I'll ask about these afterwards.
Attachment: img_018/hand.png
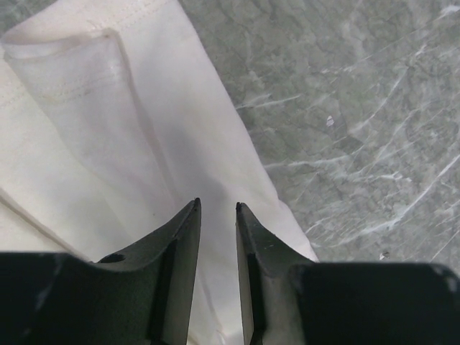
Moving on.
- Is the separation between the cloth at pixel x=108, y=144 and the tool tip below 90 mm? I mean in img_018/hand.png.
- yes
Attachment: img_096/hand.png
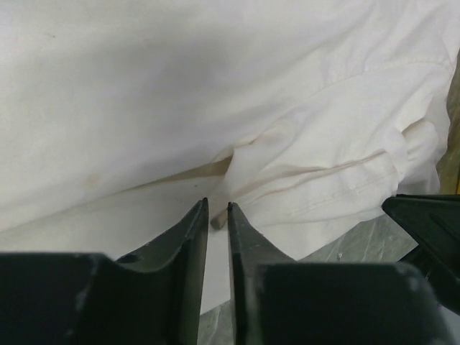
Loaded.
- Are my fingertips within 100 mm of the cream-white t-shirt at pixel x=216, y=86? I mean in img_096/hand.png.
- yes
